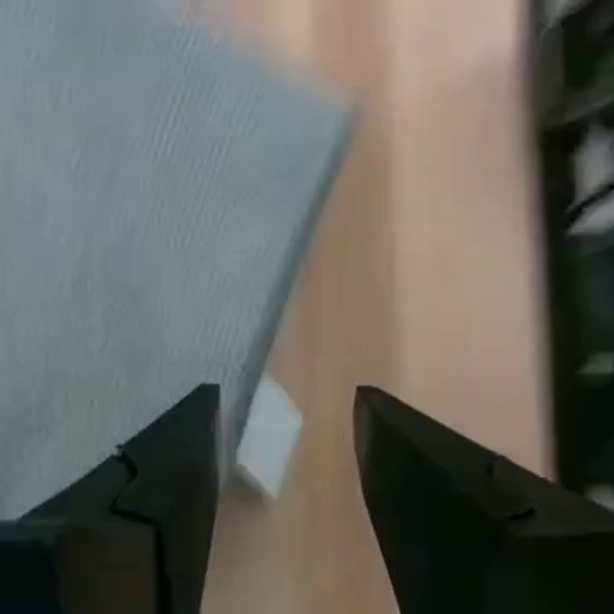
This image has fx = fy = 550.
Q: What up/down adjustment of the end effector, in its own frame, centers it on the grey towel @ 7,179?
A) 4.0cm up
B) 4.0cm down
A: A)
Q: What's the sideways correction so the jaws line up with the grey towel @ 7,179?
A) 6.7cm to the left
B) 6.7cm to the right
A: A)
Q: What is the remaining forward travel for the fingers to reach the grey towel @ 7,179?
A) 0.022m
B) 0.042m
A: B)
